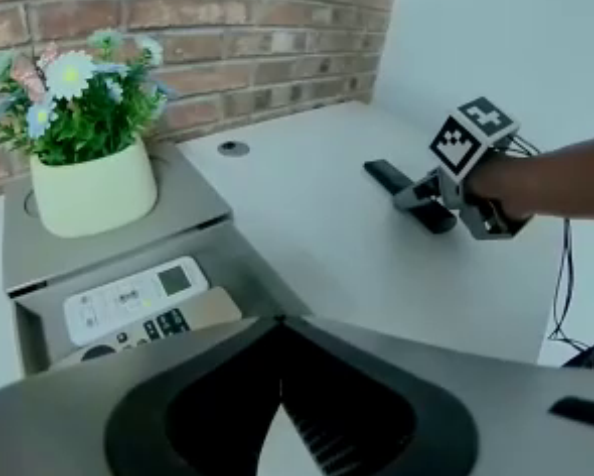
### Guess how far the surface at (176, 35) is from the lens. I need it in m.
0.38 m

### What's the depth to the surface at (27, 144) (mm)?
206 mm

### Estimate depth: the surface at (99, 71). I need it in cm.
20 cm

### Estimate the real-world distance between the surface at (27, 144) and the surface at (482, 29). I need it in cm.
90 cm

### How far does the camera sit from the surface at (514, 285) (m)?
0.38 m

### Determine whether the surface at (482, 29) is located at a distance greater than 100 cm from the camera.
no

